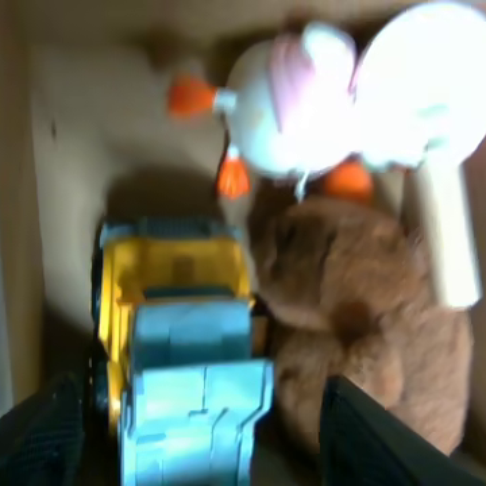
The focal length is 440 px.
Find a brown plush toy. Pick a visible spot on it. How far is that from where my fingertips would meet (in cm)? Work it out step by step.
Where the fingertips would meet: at (188, 398), depth ≈ 9.5 cm
Brown plush toy: at (373, 304), depth ≈ 14.6 cm
Forward = object depth - fingertip depth = 14.6 - 9.5 = 5.1 cm
Right of the fingertips ≈ 6.1 cm
Down from the fingertips ≈ -1.3 cm
Straight-line distance = √(forward² + right² + down²) = √(5.1² + 6.1² + (-1.3)²) = 8.1 cm
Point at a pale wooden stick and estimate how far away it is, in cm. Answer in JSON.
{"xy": [444, 236], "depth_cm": 14.7}
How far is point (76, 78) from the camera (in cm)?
17.9
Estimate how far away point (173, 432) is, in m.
0.13
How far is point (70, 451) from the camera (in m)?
0.09
